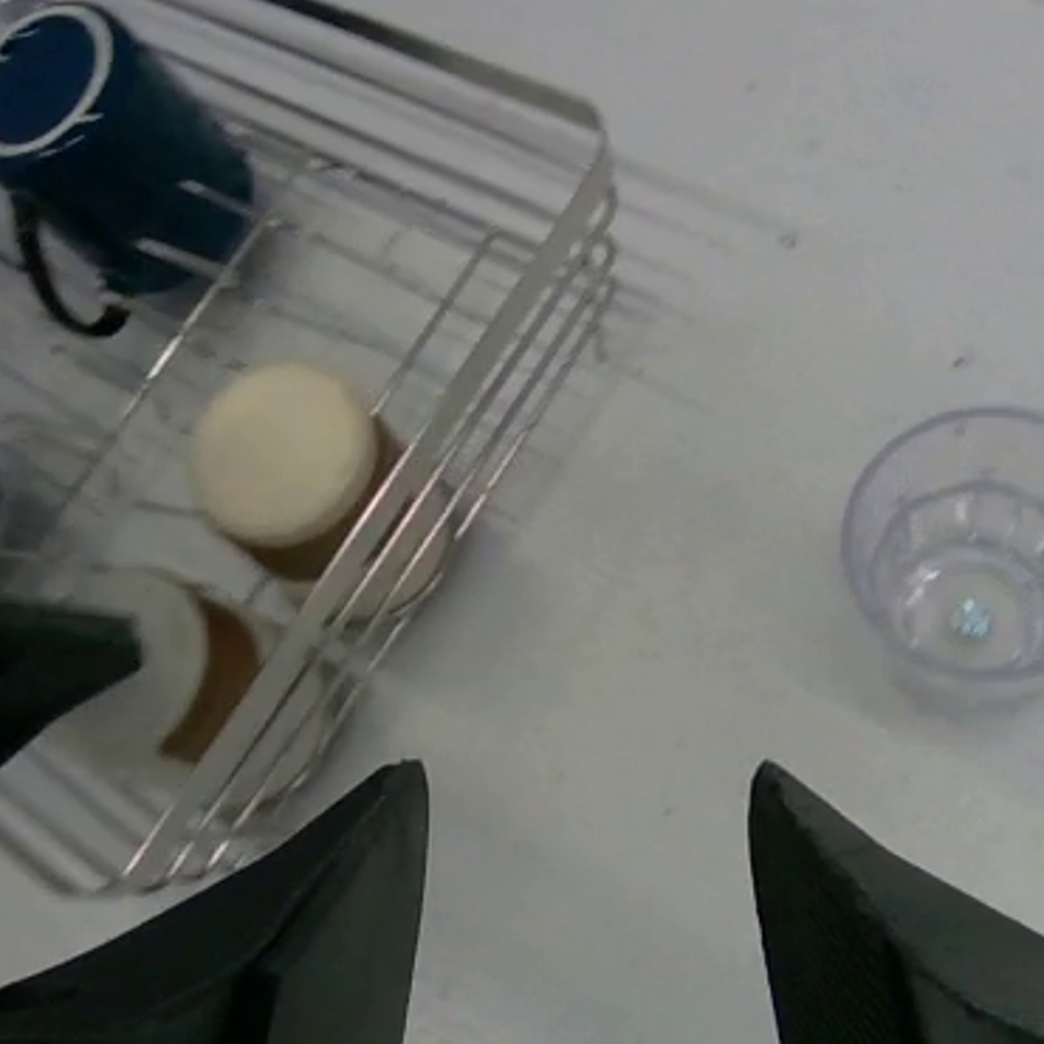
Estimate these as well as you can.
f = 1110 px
What's the length of the vector from the dark blue mug at 94,150 to the dish rack at 577,207? [meters] Digits only.

0.204

What's the actual width across the dark blue mug at 94,150? [meters] Digits only.

0.084

Which of the dish rack at 577,207 and the dark blue mug at 94,150 is the camera farther from?

dark blue mug

